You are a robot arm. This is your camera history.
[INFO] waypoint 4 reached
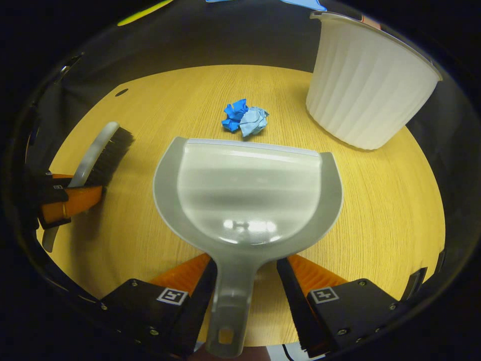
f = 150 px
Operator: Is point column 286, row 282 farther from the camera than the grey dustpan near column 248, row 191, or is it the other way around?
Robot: The grey dustpan near column 248, row 191, it's more distant.
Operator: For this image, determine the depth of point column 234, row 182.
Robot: Estimated at 17.6 centimetres.
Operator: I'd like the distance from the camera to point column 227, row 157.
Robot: Somewhere near 18.7 centimetres.
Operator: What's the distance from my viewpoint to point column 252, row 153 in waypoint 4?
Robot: Roughly 18.7 centimetres from the viewpoint.
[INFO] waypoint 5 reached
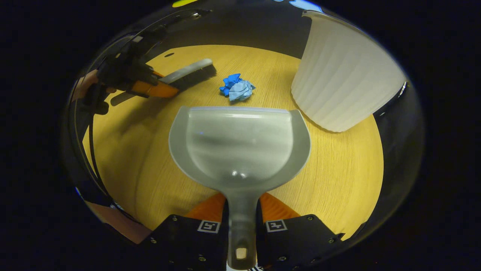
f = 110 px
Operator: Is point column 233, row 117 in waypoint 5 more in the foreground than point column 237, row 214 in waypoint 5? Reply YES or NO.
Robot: NO
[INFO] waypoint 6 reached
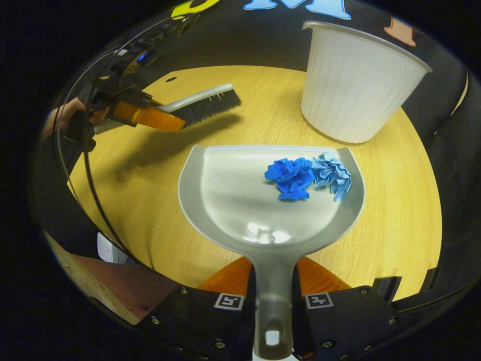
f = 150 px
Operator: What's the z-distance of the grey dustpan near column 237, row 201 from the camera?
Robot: Maybe 17.5 centimetres.
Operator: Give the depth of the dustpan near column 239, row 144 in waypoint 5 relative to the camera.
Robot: Depth: 17.2 centimetres.
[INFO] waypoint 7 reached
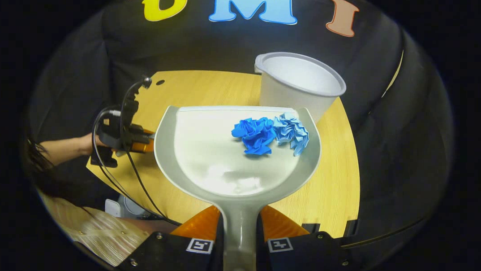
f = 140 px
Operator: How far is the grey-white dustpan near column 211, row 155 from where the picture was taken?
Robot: Roughly 16.4 centimetres.
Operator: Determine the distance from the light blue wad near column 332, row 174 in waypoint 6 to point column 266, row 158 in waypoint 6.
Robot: Best guess: 8.4 centimetres.
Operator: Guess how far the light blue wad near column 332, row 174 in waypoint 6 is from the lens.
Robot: The depth is 15.1 centimetres.
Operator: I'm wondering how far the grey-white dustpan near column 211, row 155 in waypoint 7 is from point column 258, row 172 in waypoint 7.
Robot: They're about 6.3 centimetres apart.
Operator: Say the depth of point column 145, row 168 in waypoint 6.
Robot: Roughly 26.9 centimetres from the viewpoint.
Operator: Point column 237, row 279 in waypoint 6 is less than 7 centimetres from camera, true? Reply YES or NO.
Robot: NO
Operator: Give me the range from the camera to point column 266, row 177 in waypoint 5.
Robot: I'd say 15.2 centimetres.
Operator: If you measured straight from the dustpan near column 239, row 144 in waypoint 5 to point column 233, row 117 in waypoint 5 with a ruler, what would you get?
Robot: About 5.3 centimetres.
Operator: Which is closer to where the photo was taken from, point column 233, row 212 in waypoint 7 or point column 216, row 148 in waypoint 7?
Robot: It looks like point column 233, row 212 in waypoint 7 is nearer.
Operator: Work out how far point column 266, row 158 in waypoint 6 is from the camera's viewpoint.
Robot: Point column 266, row 158 in waypoint 6 sits about 18.9 centimetres away.
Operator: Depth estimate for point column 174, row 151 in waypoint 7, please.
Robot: Approximately 16.1 centimetres.
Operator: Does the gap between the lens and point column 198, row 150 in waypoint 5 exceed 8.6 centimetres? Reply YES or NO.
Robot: YES
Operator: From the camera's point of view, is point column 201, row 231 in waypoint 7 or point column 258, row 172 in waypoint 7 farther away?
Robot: Point column 258, row 172 in waypoint 7 is further away.
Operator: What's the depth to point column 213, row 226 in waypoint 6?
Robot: That's 15.6 centimetres.
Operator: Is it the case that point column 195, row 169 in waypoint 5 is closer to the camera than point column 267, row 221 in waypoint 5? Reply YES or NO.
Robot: NO
